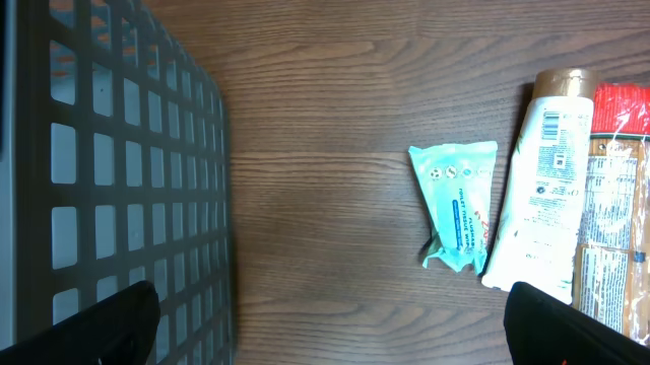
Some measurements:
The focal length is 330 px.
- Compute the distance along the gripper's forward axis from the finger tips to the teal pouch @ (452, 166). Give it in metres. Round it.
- I'd say 0.22 metres.
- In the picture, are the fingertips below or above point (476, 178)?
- In the picture, the fingertips are below point (476, 178).
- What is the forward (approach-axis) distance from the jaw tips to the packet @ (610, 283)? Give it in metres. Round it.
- 0.15 metres from the fingertips.
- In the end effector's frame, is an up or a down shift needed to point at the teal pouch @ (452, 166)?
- Go down.
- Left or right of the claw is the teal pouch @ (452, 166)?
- The teal pouch @ (452, 166)? right.
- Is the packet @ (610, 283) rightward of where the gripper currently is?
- Yes
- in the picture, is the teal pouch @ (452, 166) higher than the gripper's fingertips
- Yes.
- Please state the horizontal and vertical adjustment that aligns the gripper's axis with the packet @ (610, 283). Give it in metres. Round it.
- You'd move 0.25 metres right and 0.13 metres down.
